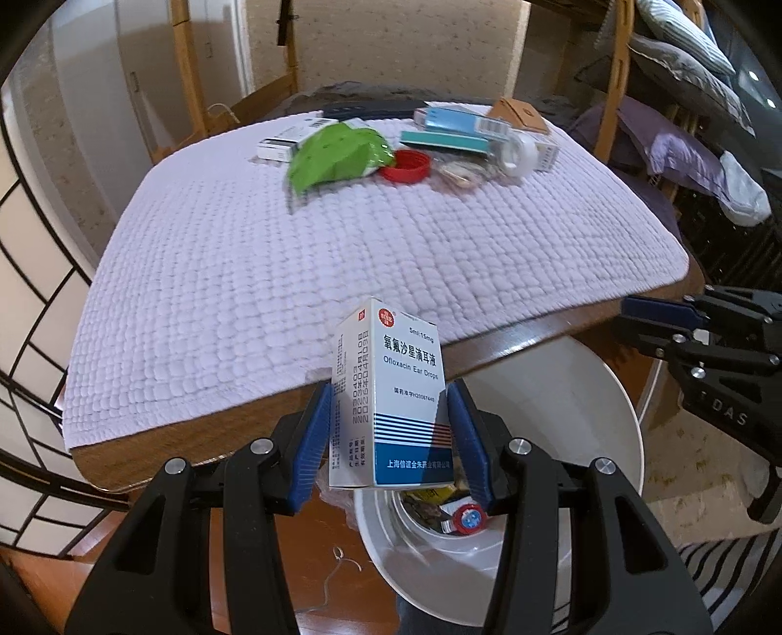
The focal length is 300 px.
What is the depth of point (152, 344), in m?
0.154
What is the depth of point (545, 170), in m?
0.290
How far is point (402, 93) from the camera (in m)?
1.435
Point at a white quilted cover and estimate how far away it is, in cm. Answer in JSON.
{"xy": [224, 285], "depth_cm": 18.1}
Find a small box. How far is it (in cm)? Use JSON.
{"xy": [389, 411], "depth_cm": 9.8}
